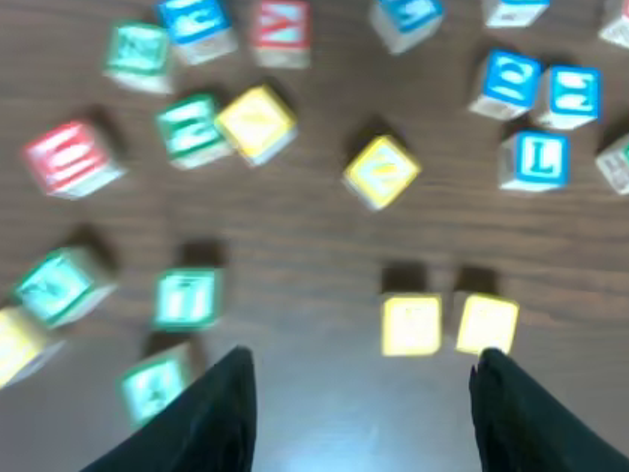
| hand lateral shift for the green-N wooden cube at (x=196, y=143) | Left by 3.6 inches. |
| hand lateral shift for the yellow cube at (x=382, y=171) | Right by 0.5 inches. |
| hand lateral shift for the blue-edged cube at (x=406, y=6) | Right by 1.1 inches. |
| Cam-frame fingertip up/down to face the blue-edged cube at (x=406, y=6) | Up. |
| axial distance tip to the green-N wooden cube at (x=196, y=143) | 7.3 inches. |
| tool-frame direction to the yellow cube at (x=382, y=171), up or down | Down. |
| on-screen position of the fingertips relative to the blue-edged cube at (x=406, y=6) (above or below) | Below. |
